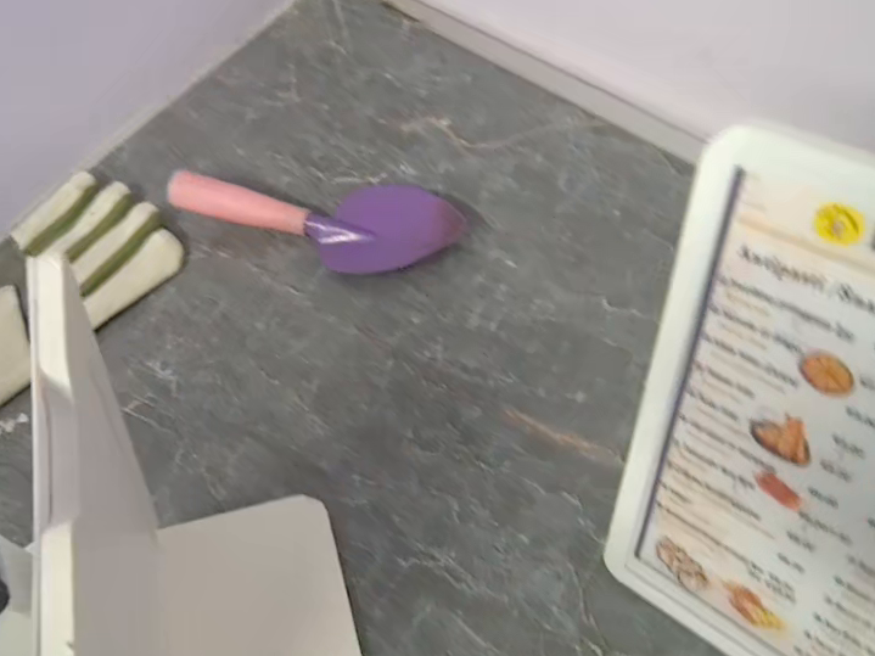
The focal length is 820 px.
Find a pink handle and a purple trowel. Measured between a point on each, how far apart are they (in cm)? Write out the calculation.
Pink handle: at (195, 190), depth ≈ 56.0 cm
Purple trowel: at (390, 226), depth ≈ 53.6 cm
Offset in the image plane ≈ 13.6 cm
Depth offset = 56.0 − 53.6 = 2.4 cm
Distance = √(offset in the image plane² + depth offset²) = √(13.6² + 2.4²) = 13.8 cm
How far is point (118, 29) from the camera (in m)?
0.667
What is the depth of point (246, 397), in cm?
50.3
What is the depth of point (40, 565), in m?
0.226
